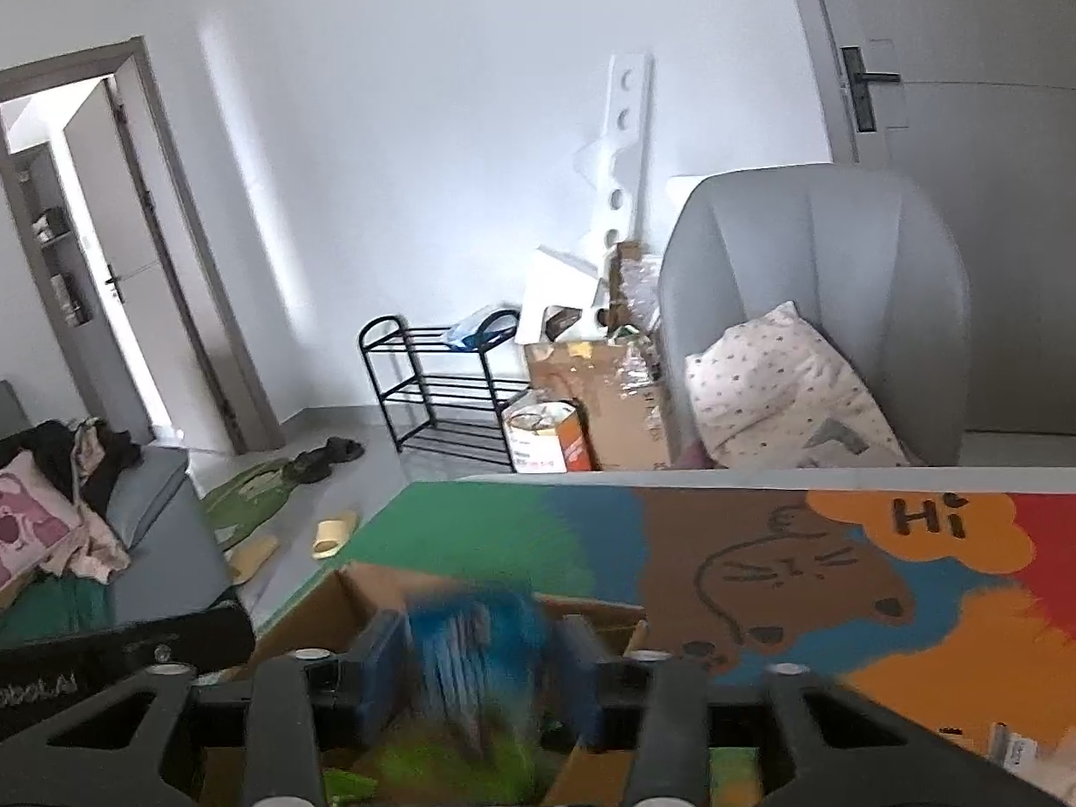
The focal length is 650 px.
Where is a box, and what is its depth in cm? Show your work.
Pixel: (545, 432)
Edges: (511, 450), (582, 431)
Span in the image = √((582 − 511)² + (450 − 431)²) = 73 px
True span ≈ 21.5 cm
Distance from the camera = focal length × true span / span in the image = 650 × 21.5 / 73 = 191.4 cm
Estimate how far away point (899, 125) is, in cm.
127.5
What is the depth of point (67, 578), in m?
1.380
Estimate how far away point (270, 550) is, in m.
2.125
